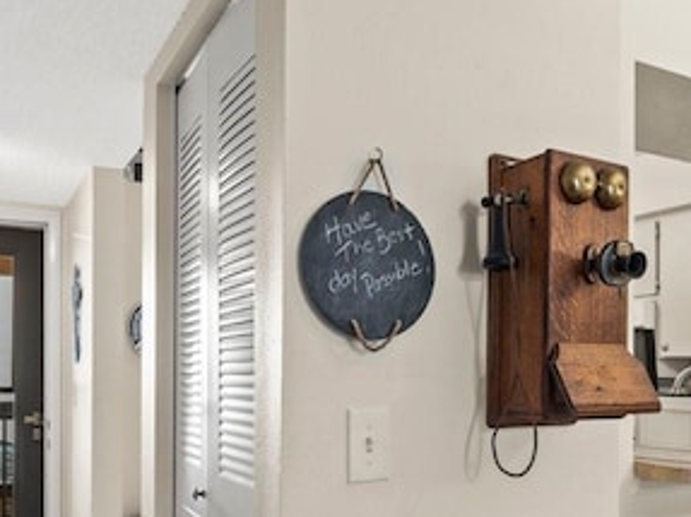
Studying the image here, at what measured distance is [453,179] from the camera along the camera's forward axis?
143 cm

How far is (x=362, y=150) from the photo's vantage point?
135 cm

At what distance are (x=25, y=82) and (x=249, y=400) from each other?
1.44 meters

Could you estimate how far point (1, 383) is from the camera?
13.0 feet

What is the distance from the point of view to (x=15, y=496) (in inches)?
153

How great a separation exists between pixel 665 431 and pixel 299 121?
1275mm

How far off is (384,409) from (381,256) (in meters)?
0.27

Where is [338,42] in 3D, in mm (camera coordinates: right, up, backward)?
(-9, 362, -1353)

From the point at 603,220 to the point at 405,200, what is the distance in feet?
1.18

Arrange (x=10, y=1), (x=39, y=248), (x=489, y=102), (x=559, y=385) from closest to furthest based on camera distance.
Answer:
1. (x=559, y=385)
2. (x=489, y=102)
3. (x=10, y=1)
4. (x=39, y=248)

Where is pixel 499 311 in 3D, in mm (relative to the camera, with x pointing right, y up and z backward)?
(294, -105, -1391)

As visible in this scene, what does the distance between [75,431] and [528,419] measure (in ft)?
9.35

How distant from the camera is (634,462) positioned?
1830 mm

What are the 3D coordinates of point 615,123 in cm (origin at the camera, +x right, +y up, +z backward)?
(59, 28, -165)

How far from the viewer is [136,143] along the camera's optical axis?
303 cm

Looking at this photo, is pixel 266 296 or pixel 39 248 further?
pixel 39 248

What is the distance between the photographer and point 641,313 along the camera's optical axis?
397cm

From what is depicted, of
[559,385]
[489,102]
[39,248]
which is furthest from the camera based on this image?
[39,248]

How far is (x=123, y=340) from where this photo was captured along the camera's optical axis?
330 centimetres

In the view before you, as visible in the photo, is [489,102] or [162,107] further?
[162,107]

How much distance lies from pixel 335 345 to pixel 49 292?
318 centimetres

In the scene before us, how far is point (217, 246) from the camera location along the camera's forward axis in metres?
1.76

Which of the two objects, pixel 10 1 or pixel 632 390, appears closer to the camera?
pixel 632 390
